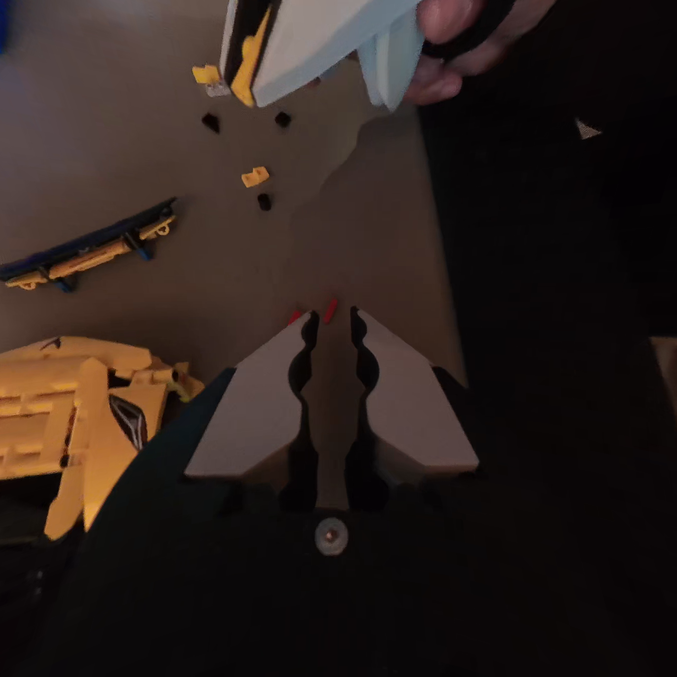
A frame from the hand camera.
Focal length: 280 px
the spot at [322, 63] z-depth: 82 mm
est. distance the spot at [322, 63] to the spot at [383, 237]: 110 mm
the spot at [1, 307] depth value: 167 mm
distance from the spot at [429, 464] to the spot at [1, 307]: 246 mm
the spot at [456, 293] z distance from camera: 175 mm
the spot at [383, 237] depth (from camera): 186 mm
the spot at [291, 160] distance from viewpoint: 196 mm
